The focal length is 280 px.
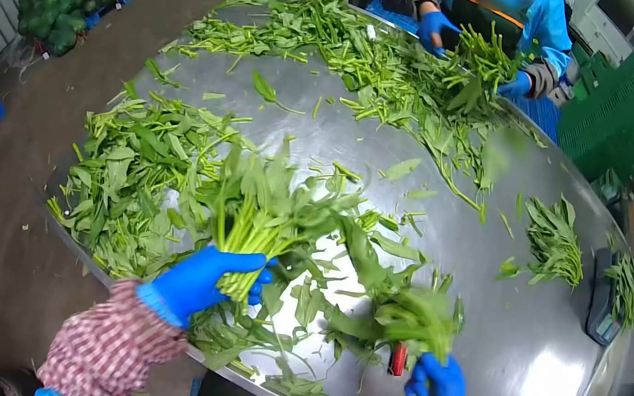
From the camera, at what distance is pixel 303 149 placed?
62.6 cm

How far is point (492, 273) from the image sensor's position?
2.021 feet

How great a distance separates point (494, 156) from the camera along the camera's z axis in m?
0.74

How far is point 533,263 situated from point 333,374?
674 millimetres

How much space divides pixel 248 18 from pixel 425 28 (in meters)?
0.56

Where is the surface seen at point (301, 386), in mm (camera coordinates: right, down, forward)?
(-22, 350, 436)

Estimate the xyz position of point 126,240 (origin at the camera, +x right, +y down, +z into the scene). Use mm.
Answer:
(-383, 86, 470)

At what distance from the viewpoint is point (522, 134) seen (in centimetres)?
82.7

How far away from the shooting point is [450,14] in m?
0.73

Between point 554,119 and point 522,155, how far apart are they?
8.694 feet

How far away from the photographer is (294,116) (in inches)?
25.93

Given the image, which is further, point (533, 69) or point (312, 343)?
point (533, 69)

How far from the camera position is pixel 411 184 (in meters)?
0.65

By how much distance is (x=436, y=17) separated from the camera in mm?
606

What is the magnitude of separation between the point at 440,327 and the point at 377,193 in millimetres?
355

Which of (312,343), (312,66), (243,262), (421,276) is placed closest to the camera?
(243,262)

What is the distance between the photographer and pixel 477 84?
0.58 metres

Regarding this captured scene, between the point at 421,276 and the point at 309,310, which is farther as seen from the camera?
the point at 421,276

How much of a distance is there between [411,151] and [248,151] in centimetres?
40.2

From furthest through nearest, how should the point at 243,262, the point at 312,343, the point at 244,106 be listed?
the point at 244,106 → the point at 312,343 → the point at 243,262

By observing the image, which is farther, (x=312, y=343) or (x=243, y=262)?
(x=312, y=343)

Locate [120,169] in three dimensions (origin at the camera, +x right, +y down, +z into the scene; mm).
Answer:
(-394, -60, 467)

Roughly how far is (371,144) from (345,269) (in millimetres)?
305
